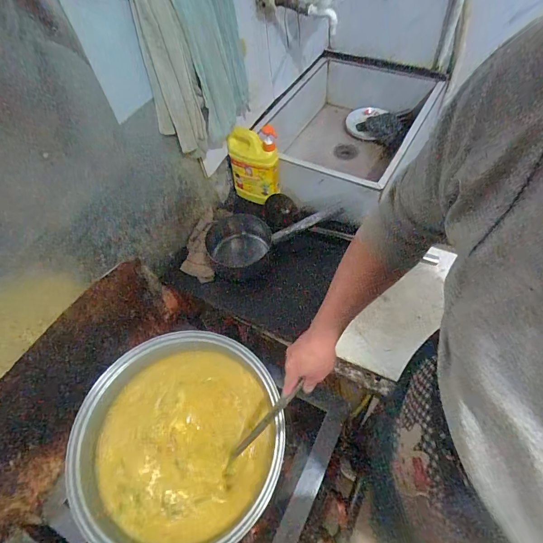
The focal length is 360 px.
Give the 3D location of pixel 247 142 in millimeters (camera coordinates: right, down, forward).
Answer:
(-71, -383, 1059)

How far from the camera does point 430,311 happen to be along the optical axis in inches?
35.84

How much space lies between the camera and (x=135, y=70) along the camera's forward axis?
0.733 m

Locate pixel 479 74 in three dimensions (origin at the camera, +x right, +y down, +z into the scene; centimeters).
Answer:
(67.9, -64.3, 116.1)

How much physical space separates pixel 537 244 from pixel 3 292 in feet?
2.498

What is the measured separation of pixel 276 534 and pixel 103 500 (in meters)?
0.410

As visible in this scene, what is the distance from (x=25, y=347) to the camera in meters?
0.696

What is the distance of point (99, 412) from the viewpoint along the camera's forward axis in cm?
83.2

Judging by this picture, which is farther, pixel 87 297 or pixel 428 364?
pixel 87 297

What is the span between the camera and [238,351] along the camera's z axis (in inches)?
33.93

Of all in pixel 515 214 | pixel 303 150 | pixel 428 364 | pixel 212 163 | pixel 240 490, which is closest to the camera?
pixel 515 214

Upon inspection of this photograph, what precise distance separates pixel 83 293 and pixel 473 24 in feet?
4.488

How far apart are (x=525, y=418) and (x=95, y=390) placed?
0.871 meters

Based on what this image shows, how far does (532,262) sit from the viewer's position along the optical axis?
0.222 meters

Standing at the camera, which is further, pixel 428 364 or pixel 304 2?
pixel 304 2

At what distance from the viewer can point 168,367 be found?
35.41 inches

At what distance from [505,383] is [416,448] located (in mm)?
178

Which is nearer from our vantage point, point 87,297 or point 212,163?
point 87,297

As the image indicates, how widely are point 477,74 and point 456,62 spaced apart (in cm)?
9.1

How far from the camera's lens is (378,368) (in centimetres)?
83.2

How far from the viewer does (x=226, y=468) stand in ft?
2.551

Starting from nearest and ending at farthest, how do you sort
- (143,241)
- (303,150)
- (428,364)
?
1. (428,364)
2. (143,241)
3. (303,150)

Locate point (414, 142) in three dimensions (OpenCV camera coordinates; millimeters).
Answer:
(444, -402, 1109)
